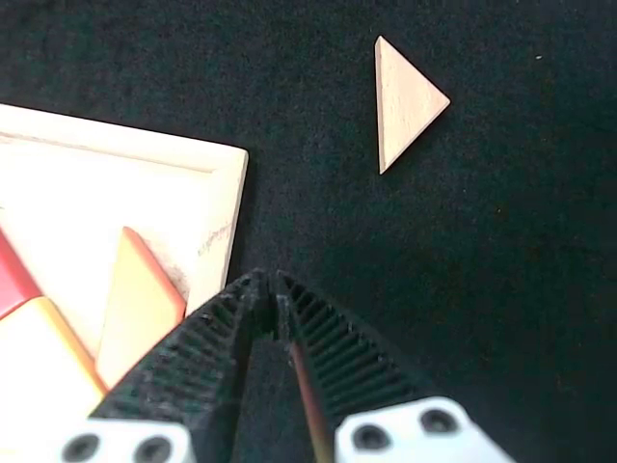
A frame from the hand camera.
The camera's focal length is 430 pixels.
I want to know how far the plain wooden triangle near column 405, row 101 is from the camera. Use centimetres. 15.4
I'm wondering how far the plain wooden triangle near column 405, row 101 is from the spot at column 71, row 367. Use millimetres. 146
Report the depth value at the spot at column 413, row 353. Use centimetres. 15.7
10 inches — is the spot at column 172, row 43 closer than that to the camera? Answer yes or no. Yes
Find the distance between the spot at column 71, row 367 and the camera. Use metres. 0.145
